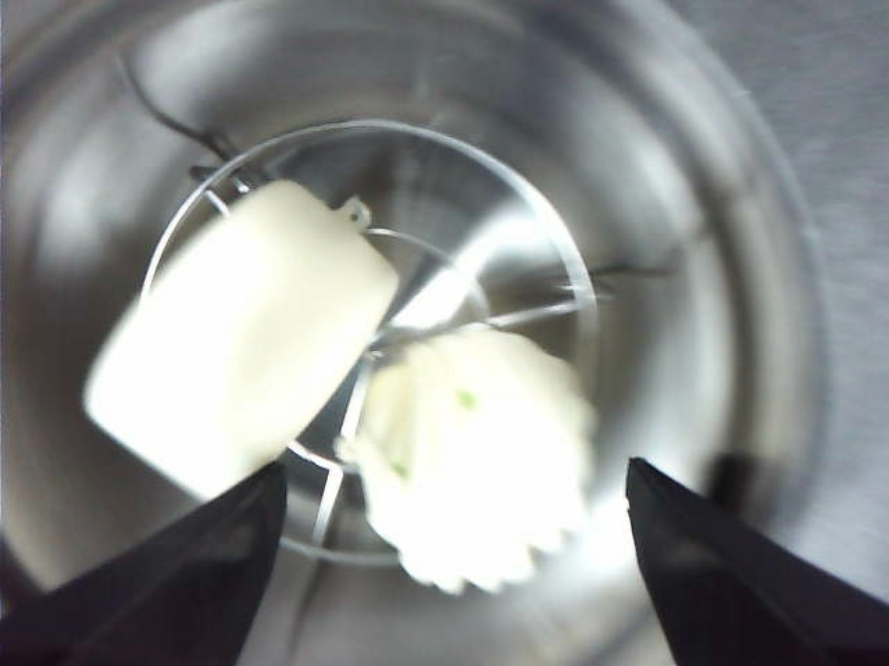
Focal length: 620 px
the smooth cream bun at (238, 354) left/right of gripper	left
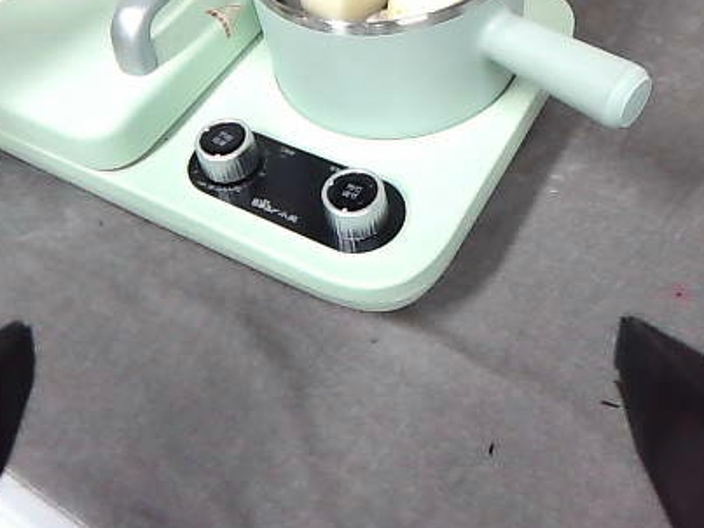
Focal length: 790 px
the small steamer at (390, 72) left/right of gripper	right
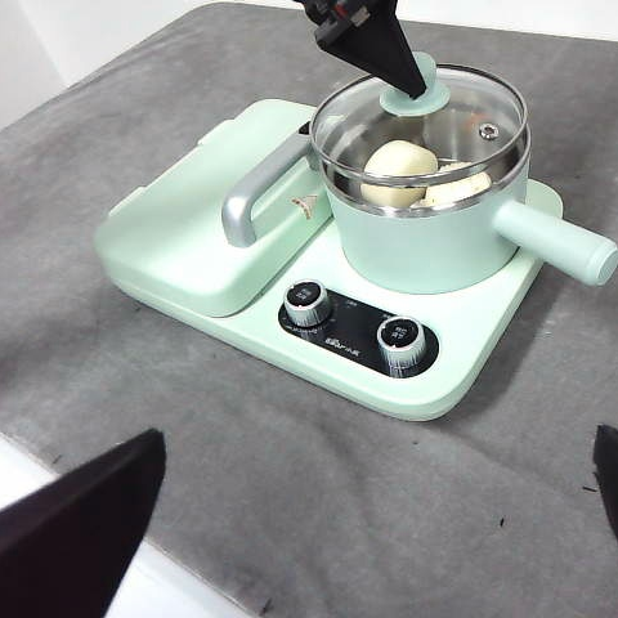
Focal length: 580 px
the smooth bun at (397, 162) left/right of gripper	right
